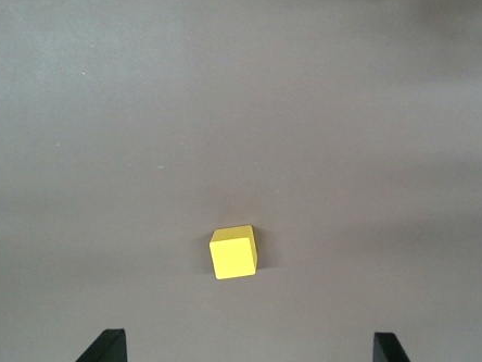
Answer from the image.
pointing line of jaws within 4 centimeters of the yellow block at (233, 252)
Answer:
No.
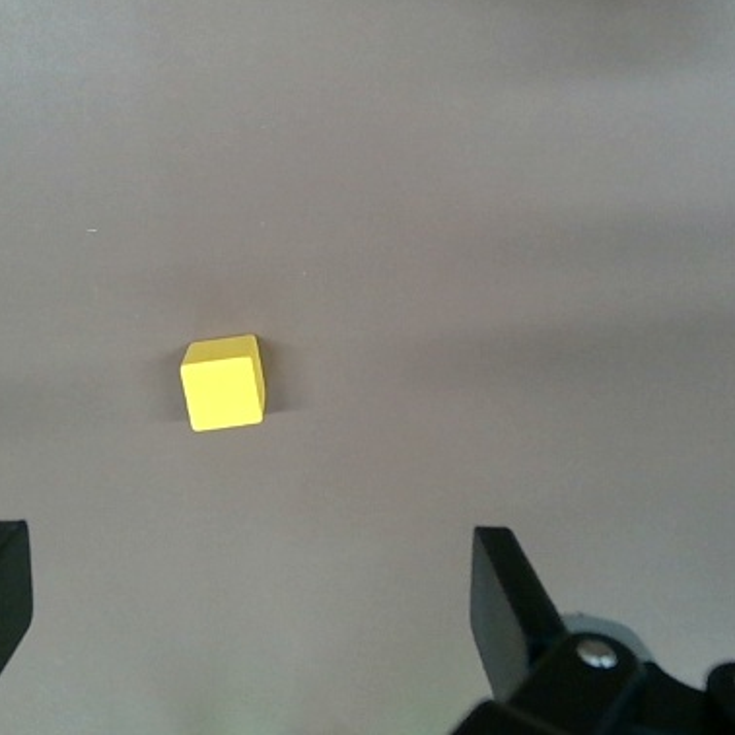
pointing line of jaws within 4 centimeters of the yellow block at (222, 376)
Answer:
No.
